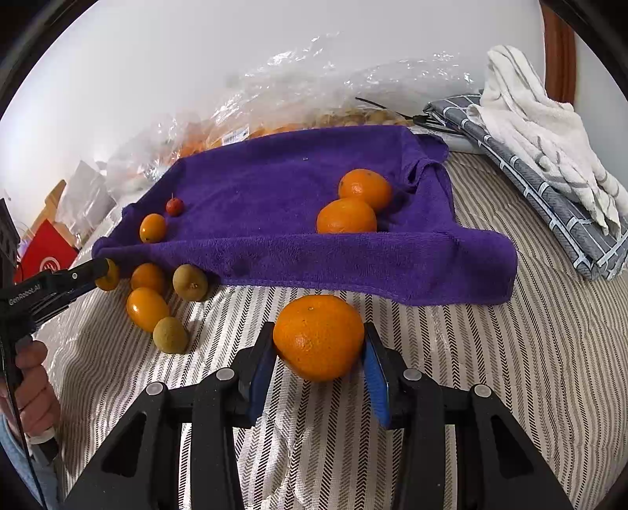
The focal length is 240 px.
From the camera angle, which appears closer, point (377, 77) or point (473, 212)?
point (473, 212)

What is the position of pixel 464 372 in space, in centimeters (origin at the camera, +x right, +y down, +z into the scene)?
(7.7, 5.6, 10.3)

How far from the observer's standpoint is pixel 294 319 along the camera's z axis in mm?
101

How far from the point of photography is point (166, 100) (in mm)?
353

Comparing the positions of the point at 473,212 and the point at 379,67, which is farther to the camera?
the point at 379,67

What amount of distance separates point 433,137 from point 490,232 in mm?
173

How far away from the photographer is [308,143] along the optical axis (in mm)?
275

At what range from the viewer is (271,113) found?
0.330 m

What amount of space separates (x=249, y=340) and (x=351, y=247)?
8.2 centimetres

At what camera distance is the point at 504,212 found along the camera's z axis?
17.6cm

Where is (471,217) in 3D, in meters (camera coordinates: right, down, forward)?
(0.132, -0.043, 0.177)

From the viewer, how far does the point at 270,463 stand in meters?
0.088

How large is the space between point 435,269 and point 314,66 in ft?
1.183

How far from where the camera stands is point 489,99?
0.224m

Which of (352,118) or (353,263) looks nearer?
(353,263)

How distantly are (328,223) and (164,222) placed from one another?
185mm

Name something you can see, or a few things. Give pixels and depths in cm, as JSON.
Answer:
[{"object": "towel", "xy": [275, 188], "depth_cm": 24.1}, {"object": "bed", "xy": [491, 372], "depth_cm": 9.8}]

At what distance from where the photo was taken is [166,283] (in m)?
0.177
